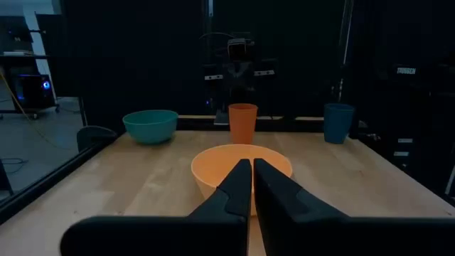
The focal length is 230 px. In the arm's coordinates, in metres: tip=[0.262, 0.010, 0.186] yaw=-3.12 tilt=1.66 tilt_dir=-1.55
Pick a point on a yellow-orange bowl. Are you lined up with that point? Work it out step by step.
Yellow-orange bowl: pixel (216, 166)
Spot straight below the gripper: below the picture
Offset right in the picture ≈ -0.029 m
Offset up in the picture ≈ 0.276 m
Picture right, in the arm's axes = (cos(yaw), sin(yaw)) = (cos(-3.12), sin(-3.12)) = (-1.000, -0.022)
Picture up, in the arm's axes = (-sin(yaw), cos(yaw)) = (0.022, -1.000)
Move = offset right × picture right + offset up × picture up = -0.029 × (-1.000, -0.022) + 0.276 × (0.022, -1.000) = (0.035, -0.275) m
Goal = tip + move = (0.262, 0.010) + (0.035, -0.275) = (0.297, -0.265) m
Length of the move = √(0.035² + (-0.275)²) = 0.277 m
Lined up (within 0.02 m)? 0.277 ≥ 0.02, so no
